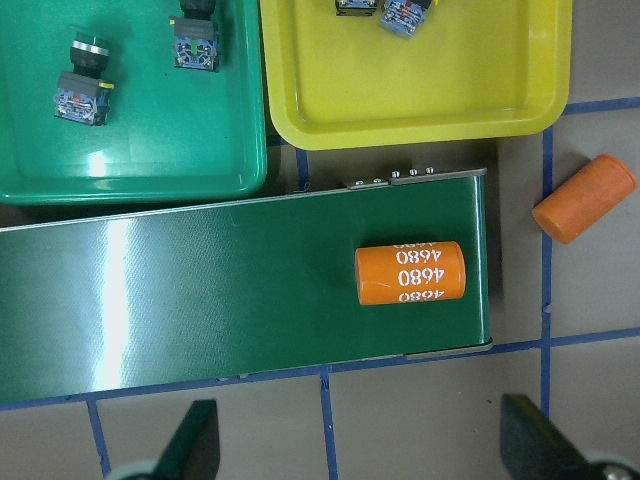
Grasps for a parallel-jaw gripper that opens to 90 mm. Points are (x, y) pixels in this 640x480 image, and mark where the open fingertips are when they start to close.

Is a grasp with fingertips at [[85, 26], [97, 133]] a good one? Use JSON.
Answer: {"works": true}

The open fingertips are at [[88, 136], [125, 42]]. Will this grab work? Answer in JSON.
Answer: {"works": true}

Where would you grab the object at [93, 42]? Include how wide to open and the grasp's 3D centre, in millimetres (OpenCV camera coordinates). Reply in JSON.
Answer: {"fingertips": [[61, 69], [127, 95]], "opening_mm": 59, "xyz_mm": [-198, -137, 405]}

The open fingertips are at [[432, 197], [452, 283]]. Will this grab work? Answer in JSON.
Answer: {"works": false, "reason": "finger_hits_object"}

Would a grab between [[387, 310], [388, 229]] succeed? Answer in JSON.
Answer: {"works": true}

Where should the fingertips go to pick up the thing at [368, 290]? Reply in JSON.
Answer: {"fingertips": [[405, 229], [407, 307]]}

